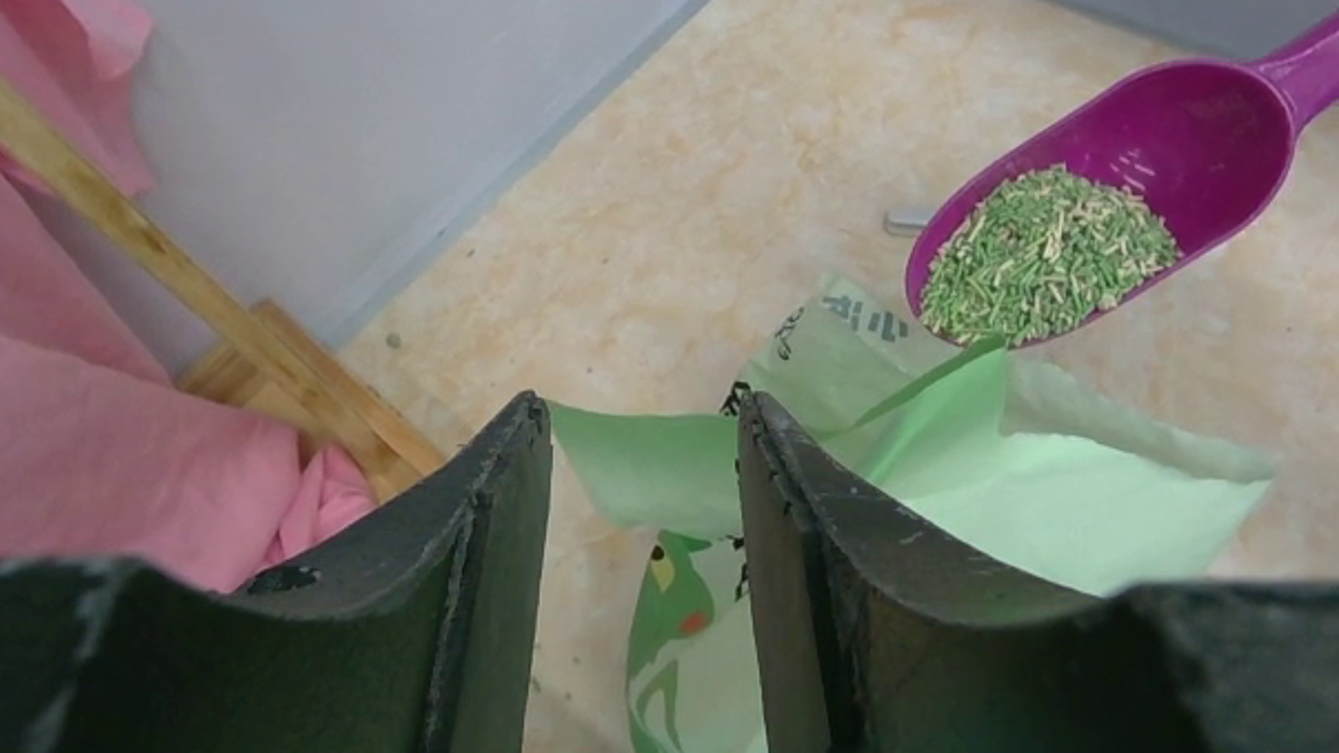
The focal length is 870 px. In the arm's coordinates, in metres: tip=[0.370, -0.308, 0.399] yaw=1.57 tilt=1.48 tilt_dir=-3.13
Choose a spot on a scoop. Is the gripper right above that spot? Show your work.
Scoop: pixel (1197, 134)
Where the gripper would land: (793, 746)
Error right in the picture ≈ 0.158 m
Error up in the picture ≈ 0.129 m
Picture right, in the arm's axes = (cos(yaw), sin(yaw)) = (cos(1.57), sin(1.57)) = (0.001, 1.000)
Picture up, in the arm's axes = (-sin(yaw), cos(yaw)) = (-1.000, 0.001)
Move = error right × picture right + error up × picture up = 0.158 × (0.001, 1.000) + 0.129 × (-1.000, 0.001) = (-0.129, 0.158) m
Goal = tip + move = (0.370, -0.308) + (-0.129, 0.158) = (0.241, -0.150) m
Length of the move = √((-0.129)² + 0.158²) = 0.204 m
Lined up (within 0.02 m)? 0.204 ≥ 0.02, so no
